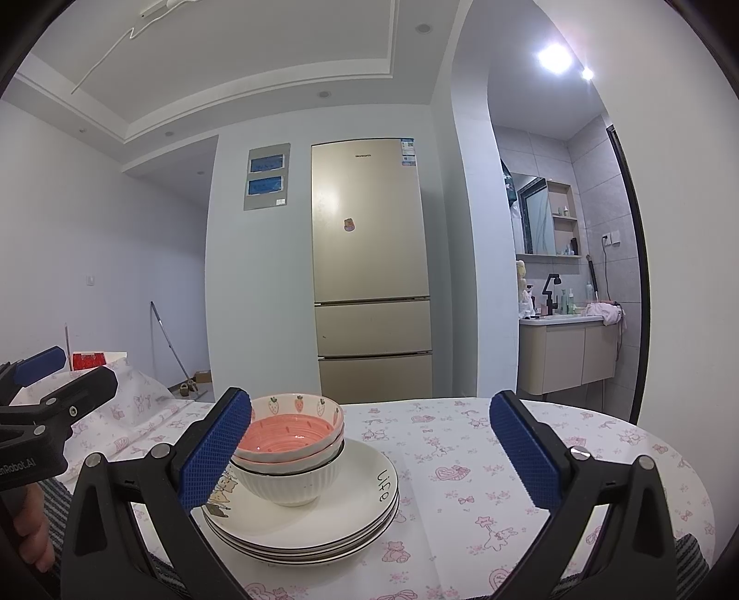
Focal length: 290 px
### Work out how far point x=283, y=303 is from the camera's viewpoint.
Roughly 1.80 m

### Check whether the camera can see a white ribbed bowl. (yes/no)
Yes

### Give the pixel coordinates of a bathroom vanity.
x=568, y=356

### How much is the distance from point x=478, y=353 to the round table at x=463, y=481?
Roughly 1.13 m

